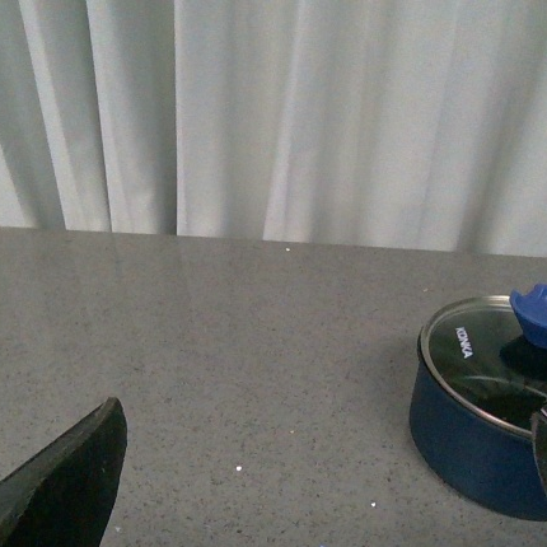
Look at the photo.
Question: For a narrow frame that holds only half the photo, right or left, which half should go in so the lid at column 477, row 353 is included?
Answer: Right.

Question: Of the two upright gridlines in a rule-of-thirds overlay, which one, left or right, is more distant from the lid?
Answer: Left.

